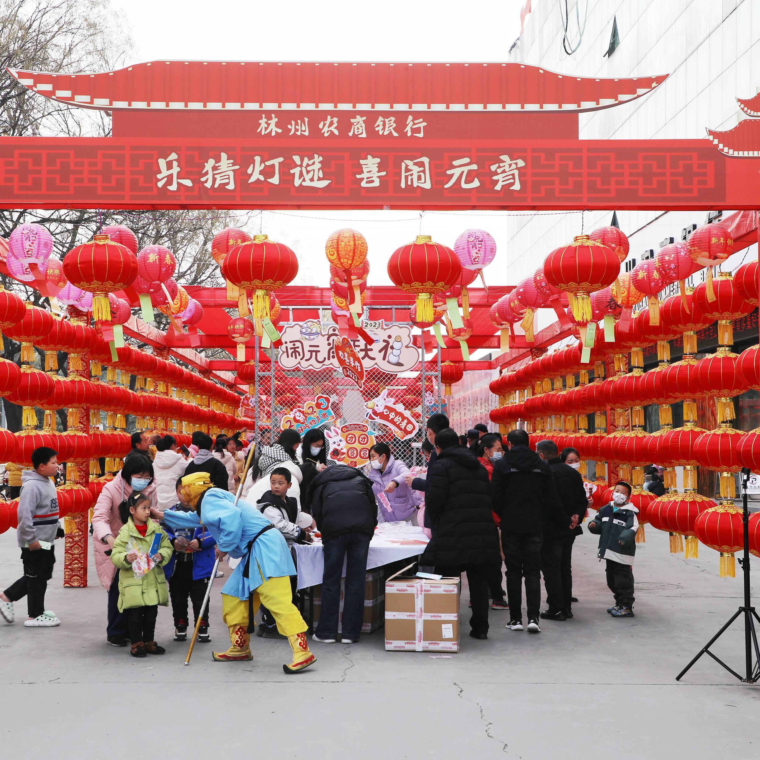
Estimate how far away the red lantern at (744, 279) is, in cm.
730.1
